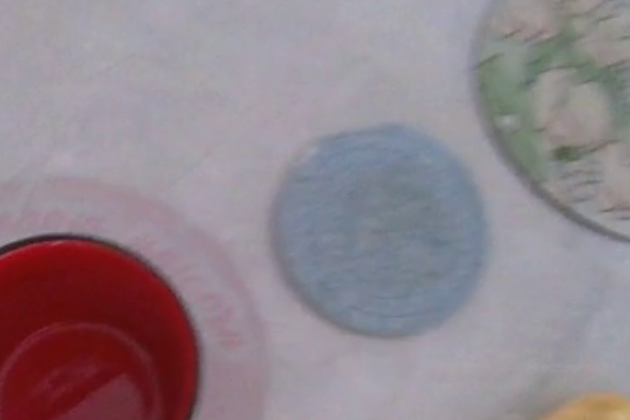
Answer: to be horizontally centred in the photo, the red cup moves right.
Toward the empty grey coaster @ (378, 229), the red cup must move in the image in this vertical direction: up.
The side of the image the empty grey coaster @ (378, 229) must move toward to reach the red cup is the left.
